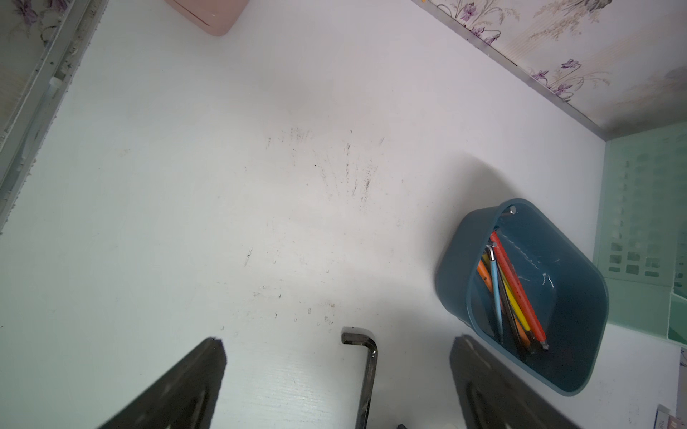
**Question:** Report fingertip-to-pink case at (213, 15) range.
**Answer:** The fingertips are 11.4 in from the pink case.

